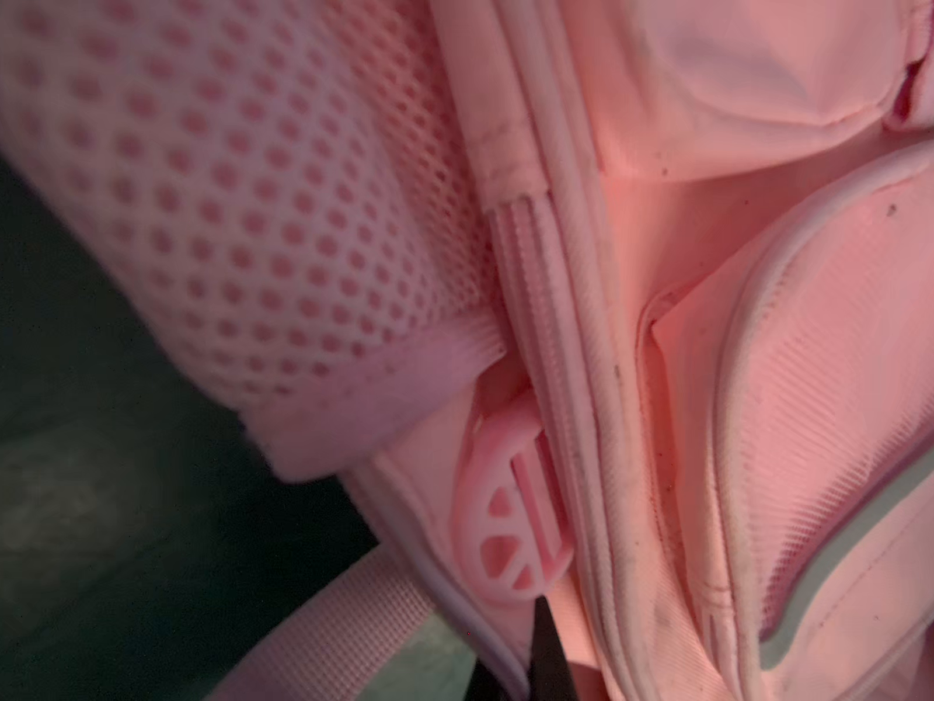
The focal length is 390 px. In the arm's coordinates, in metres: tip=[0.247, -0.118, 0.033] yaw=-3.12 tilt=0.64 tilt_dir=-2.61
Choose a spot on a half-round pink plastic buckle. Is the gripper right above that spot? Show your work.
Half-round pink plastic buckle: pixel (512, 521)
Going straight down, the gripper lands at: (521, 582)
Error right in the picture ≈ -0.006 m
Error up in the picture ≈ 0.020 m
Picture right, in the arm's axes = (cos(yaw), sin(yaw)) = (cos(-3.12), sin(-3.12)) = (-1.000, -0.022)
Picture up, in the arm's axes = (-sin(yaw), cos(yaw)) = (0.022, -1.000)
Move = error right × picture right + error up × picture up = -0.006 × (-1.000, -0.022) + 0.020 × (0.022, -1.000) = (0.006, -0.020) m
Target = tip + move = (0.247, -0.118) + (0.006, -0.020) = (0.253, -0.138) m
Length of the move = √(0.006² + (-0.020)²) = 0.021 m
Lined up (within 0.02 m)? 0.021 ≥ 0.02, so no
